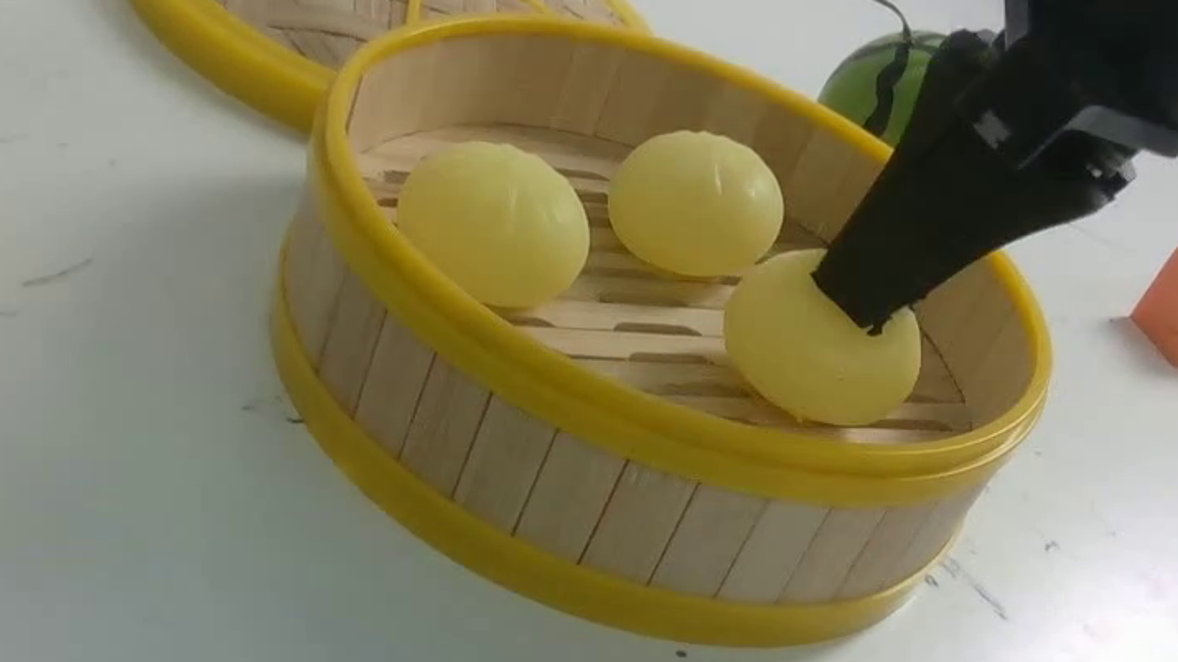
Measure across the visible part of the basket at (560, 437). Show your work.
True size ≈ 19.4 cm
Edges: (307, 180), (979, 493)
Size in pixels = √((979 − 307)² + (493 − 180)²) = 741 px
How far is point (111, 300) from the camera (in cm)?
41.9
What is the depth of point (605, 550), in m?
0.371
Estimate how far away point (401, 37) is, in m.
0.449
